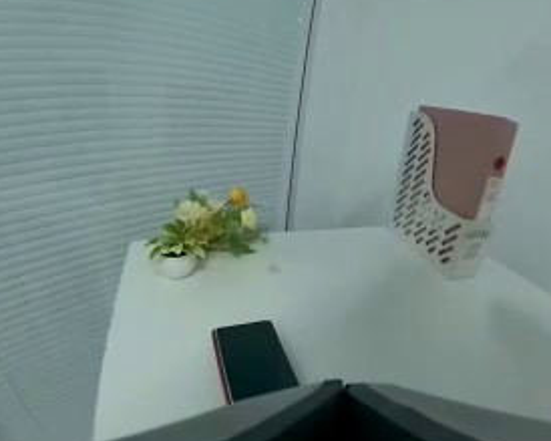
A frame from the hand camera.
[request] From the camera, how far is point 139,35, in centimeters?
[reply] 60.1
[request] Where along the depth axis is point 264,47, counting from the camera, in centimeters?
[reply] 81.7
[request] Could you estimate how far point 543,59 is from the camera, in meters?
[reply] 0.607
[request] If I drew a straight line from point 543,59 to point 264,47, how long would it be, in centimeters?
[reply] 81.4
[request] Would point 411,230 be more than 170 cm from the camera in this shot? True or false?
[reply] False
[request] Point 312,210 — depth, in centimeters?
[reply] 115.8
